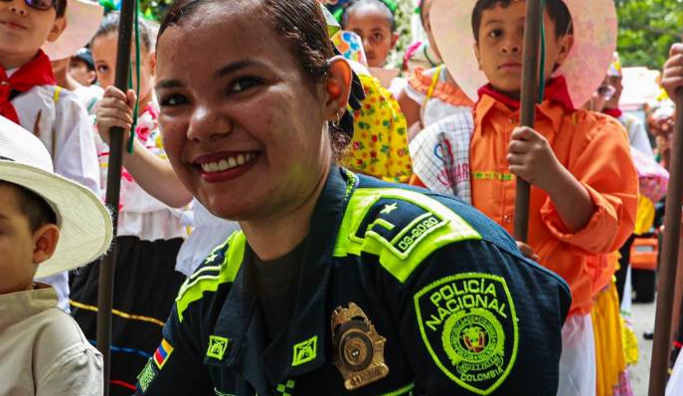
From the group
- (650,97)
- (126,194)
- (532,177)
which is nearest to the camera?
(532,177)

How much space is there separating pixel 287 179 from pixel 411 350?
0.32m

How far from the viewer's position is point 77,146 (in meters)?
3.74

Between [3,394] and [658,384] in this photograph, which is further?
[658,384]

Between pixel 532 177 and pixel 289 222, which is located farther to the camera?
pixel 532 177

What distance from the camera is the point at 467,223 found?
1.63m

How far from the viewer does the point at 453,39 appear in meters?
3.59

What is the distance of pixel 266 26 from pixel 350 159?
1.50 meters

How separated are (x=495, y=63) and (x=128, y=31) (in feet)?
3.45

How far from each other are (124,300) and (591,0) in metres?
2.18

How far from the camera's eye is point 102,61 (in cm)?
560

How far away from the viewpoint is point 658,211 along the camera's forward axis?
1281cm

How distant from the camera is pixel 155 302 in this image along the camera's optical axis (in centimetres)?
443

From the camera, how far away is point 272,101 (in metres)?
1.69

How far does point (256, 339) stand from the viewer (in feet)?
5.69

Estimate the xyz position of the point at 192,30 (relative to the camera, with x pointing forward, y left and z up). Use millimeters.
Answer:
(1713, 227, 255)

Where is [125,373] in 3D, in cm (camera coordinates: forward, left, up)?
(439, 85, -69)

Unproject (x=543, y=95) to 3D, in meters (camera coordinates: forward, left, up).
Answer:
(3.19, -0.55, 0.28)

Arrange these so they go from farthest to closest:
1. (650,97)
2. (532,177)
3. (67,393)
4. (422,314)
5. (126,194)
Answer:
(650,97) → (126,194) → (532,177) → (67,393) → (422,314)

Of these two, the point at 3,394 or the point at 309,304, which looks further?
the point at 3,394

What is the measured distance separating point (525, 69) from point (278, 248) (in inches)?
42.1

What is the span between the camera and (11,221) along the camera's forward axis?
84.2 inches

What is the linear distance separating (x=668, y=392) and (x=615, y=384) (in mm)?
254
